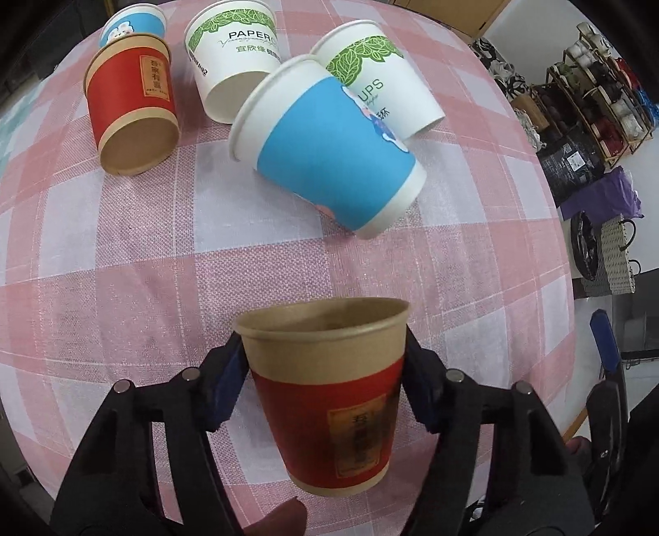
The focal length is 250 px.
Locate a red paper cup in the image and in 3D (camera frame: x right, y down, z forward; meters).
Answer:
(329, 396), at (0.002, 0.043, 0.072)

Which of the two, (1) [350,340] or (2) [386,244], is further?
(2) [386,244]

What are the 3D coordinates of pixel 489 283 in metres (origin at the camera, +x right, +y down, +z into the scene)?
(0.132, 0.018, 0.169)

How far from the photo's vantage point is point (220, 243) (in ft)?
0.42

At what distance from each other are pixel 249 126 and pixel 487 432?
0.891 ft

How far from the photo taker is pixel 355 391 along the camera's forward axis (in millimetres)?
72

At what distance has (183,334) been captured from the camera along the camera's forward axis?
114mm

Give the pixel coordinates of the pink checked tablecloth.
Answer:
(123, 256)

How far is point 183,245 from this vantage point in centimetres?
12.2

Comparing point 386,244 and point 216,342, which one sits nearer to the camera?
point 216,342

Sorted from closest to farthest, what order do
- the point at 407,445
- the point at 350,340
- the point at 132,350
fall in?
the point at 350,340 < the point at 132,350 < the point at 407,445

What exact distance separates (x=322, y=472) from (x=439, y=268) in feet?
0.46

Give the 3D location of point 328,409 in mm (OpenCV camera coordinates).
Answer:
(2, 49, 72)

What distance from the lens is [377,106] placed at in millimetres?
113

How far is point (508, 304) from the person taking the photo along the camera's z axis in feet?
0.56

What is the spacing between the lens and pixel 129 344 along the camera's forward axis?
104 mm

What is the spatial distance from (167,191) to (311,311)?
0.350 ft

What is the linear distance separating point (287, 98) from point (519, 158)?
29.8 centimetres

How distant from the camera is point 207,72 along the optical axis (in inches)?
3.74
